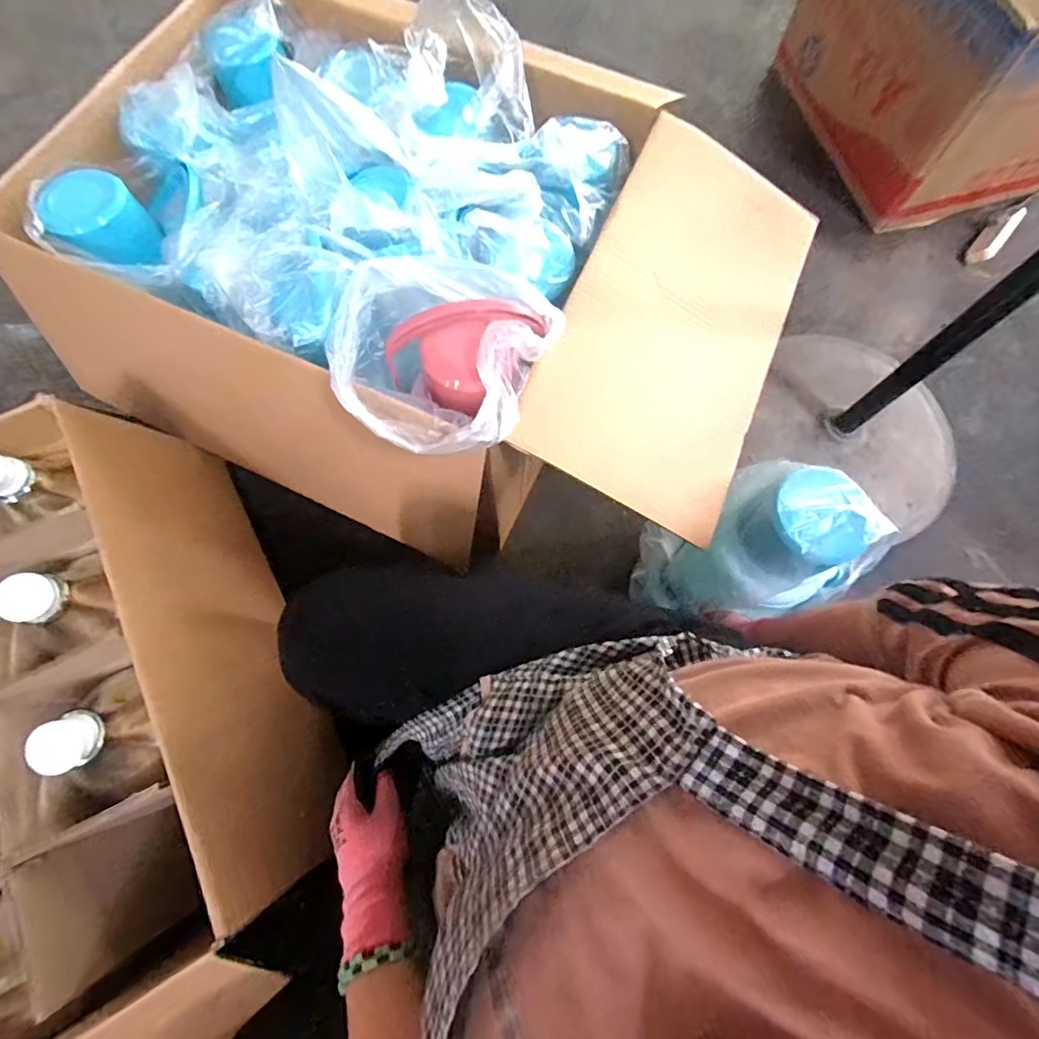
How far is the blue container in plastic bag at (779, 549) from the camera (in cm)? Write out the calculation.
Endpoints: (630, 595), (882, 511)
Physical size ≈ 30.3 cm
Size in the image = √((882 - 630)² + (595 - 511)²) = 266 px
Focal length ≈ 510 px
Depth = focal length × physical size / size in the image = 510 × 30.3 / 266 = 58.1 cm
